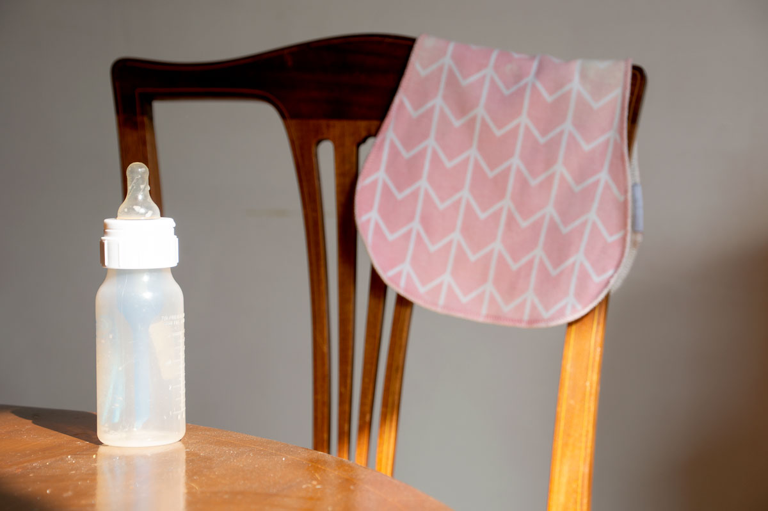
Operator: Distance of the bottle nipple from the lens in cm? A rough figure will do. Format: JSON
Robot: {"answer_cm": 65}
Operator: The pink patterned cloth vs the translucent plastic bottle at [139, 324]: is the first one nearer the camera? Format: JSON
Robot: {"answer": false}
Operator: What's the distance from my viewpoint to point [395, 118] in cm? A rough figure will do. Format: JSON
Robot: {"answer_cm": 88}
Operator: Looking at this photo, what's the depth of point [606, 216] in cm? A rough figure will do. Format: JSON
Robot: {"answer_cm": 82}
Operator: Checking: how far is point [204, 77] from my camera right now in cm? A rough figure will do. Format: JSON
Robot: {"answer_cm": 91}
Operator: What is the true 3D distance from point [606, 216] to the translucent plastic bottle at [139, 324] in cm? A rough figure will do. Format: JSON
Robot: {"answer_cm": 38}
